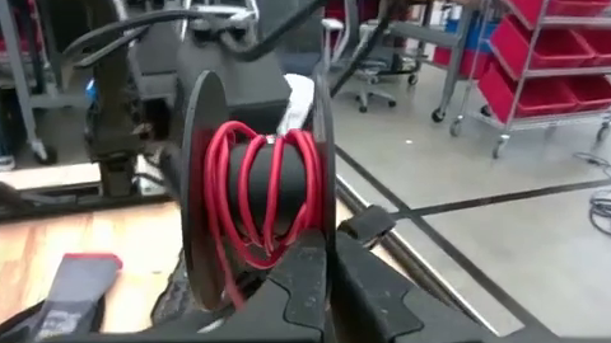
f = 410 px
range to the spot at pixel 497,117 (m): 3.0
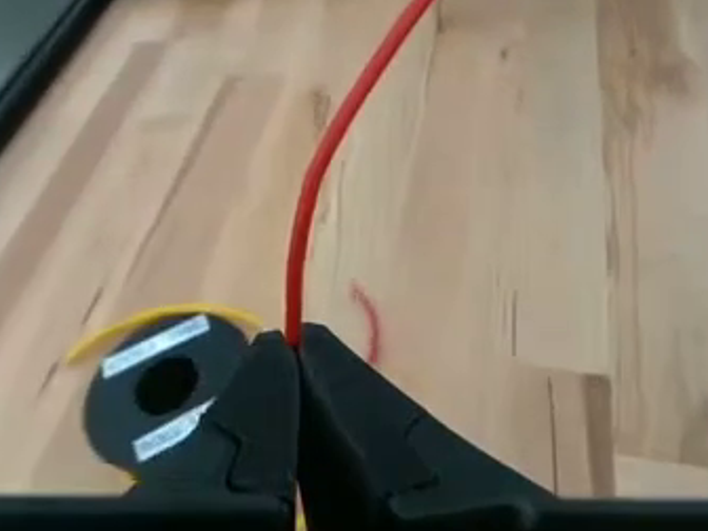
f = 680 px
range to the spot at pixel 470,382 (m): 0.3
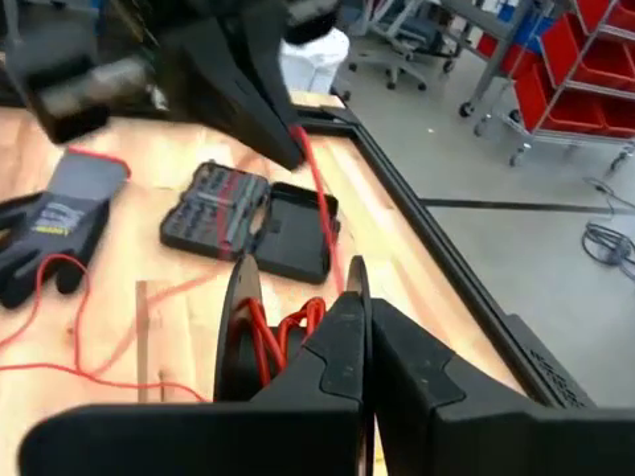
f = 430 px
range to the spot at pixel 57,233 (m): 0.4
